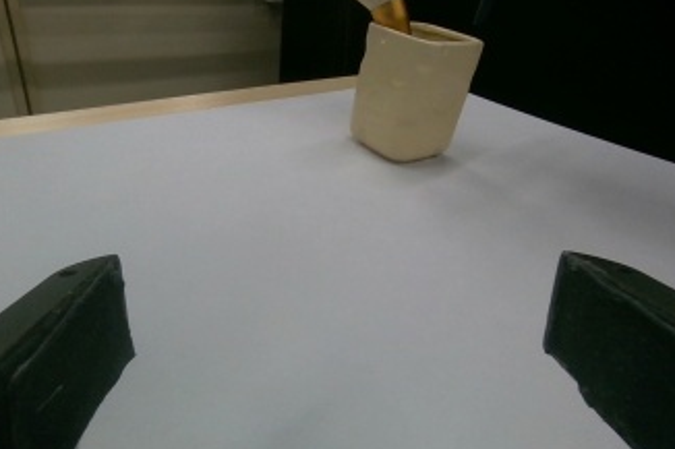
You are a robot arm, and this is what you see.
(1) Could you tell me whether the cup would fit into a gap 70 mm wide?
A) Yes B) No
Solution: B) No
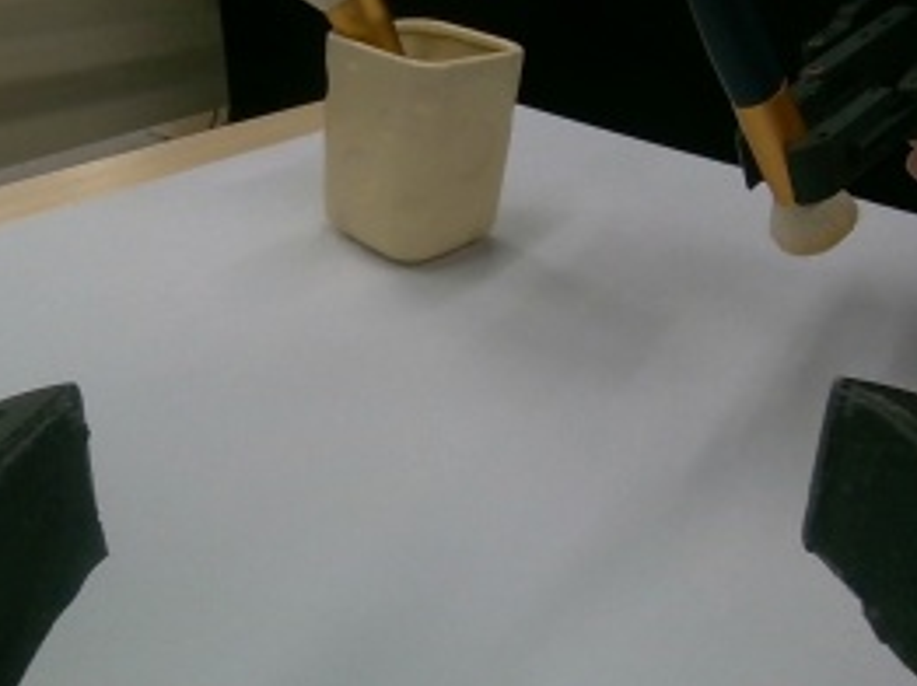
(2) Could you tell me whether the cream cup would fit into a gap 200 mm wide?
A) Yes B) No
Solution: A) Yes
